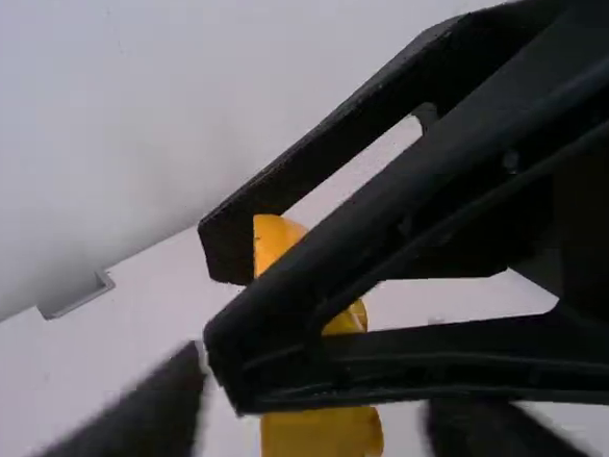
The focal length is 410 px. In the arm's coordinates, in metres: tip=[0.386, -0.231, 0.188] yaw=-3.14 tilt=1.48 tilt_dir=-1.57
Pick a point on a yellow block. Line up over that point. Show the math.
Yellow block: at (323, 433)
Where the gripper would land: below the image
Offset right in the image ≈ 0.002 m
Offset up in the image ≈ -0.019 m, ignoring height (the point only appears above the landing spot because of the viewpoint)
Image right, in the arm's axes = (cos(yaw), sin(yaw)) = (cos(-3.14), sin(-3.14)) = (-1.000, -0.002)
Image up, in the arm's axes = (-sin(yaw), cos(yaw)) = (0.002, -1.000)
Move = offset right · image right + offset up · image up = 0.002 · (-1.000, -0.002) + (-0.019) · (0.002, -1.000) = (-0.002, 0.019) m
Target = tip + move = (0.386, -0.231) + (-0.002, 0.019) = (0.384, -0.212) m
Distance to move = √((-0.002)² + 0.019²) = 0.019 m
Lined up to begin with (within 0.02 m)? 0.019 < 0.02, so yes
